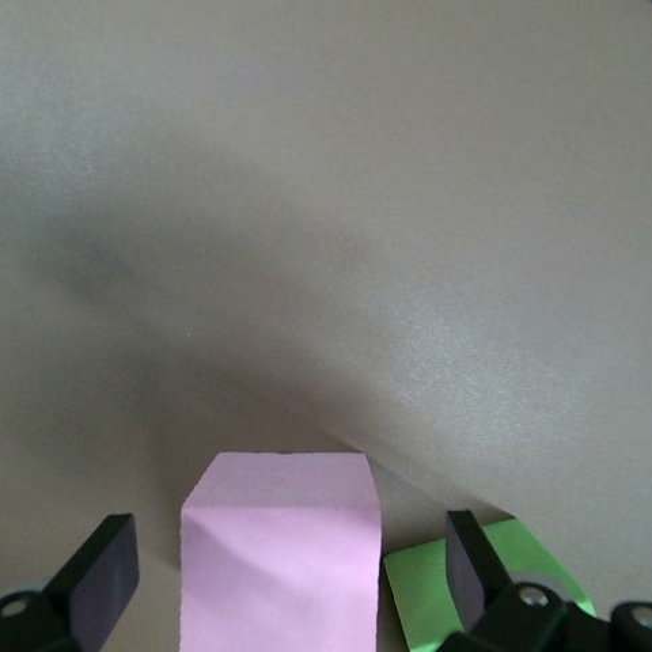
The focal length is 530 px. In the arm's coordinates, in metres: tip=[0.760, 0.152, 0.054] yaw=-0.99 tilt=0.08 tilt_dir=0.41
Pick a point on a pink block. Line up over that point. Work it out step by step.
Pink block: at (281, 550)
Going straight down, the gripper lands at: (293, 519)
Error right in the picture ≈ -0.004 m
Error up in the picture ≈ -0.009 m
Picture right, in the arm's axes = (cos(yaw), sin(yaw)) = (cos(-0.99), sin(-0.99)) = (0.549, -0.836)
Picture up, in the arm's axes = (-sin(yaw), cos(yaw)) = (0.836, 0.549)
Move = error right * picture right + error up * picture up = -0.004 * (0.549, -0.836) + (-0.009) * (0.836, 0.549) = (-0.010, -0.002) m
Target = tip + move = (0.760, 0.152) + (-0.010, -0.002) = (0.750, 0.150) m
Length of the move = sqrt((-0.010)^2 + (-0.002)^2) = 0.010 m
Lined up already (within 0.02 m)? 0.010 < 0.02, so yes
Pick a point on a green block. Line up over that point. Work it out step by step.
Green block: at (427, 584)
Going straight down, the gripper lands at: (293, 519)
Error right in the picture ≈ 0.049 m
Error up in the picture ≈ -0.039 m
Picture right, in the arm's axes = (cos(yaw), sin(yaw)) = (cos(-0.99), sin(-0.99)) = (0.549, -0.836)
Picture up, in the arm's axes = (-sin(yaw), cos(yaw)) = (0.836, 0.549)
Move = error right * picture right + error up * picture up = 0.049 * (0.549, -0.836) + (-0.039) * (0.836, 0.549) = (-0.006, -0.062) m
Target = tip + move = (0.760, 0.152) + (-0.006, -0.062) = (0.754, 0.090) m
Length of the move = sqrt((-0.006)^2 + (-0.062)^2) = 0.062 m
Lined up already (within 0.02 m)? 0.062 >= 0.02, so no
